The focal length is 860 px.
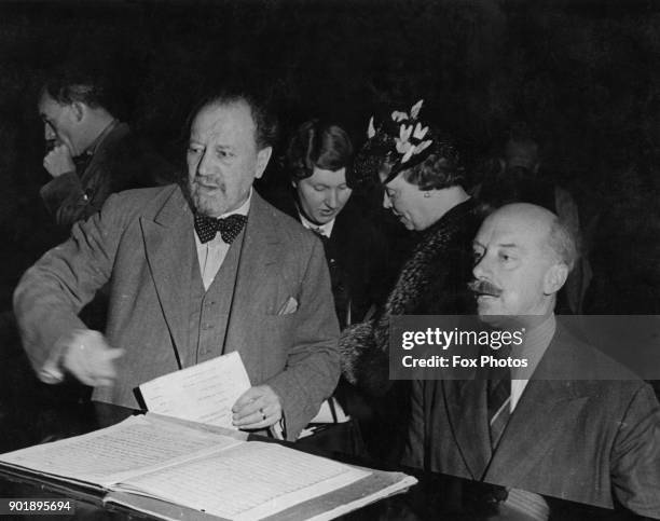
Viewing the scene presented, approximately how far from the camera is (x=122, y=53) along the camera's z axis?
8.29ft

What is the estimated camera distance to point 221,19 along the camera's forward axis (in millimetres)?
2391

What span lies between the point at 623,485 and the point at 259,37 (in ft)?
4.77

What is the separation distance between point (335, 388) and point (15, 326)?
103cm

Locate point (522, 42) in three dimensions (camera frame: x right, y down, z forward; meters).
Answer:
(0.45, -0.51, 1.99)

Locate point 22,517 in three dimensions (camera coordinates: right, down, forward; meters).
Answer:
(-0.59, 0.49, 1.65)

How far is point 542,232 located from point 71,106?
57.7 inches

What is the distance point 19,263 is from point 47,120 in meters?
0.45

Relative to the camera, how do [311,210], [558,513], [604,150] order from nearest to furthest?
1. [558,513]
2. [604,150]
3. [311,210]

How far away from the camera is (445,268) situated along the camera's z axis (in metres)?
2.08

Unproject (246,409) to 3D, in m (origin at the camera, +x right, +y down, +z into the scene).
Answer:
(-0.23, 0.41, 2.34)

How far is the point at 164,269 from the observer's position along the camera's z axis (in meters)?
2.43

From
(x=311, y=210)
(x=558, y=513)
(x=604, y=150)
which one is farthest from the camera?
(x=311, y=210)

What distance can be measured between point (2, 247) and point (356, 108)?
4.02 ft

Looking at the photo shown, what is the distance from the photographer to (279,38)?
229 centimetres

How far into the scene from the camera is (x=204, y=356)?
238 centimetres

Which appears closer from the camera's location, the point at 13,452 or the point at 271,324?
the point at 13,452

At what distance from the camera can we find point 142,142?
8.12 ft

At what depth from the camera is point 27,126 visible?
2641 mm

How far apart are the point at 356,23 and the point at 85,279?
1.06 metres

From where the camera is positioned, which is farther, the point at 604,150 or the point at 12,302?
the point at 12,302

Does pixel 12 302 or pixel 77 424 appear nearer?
pixel 77 424

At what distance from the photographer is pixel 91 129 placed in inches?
101
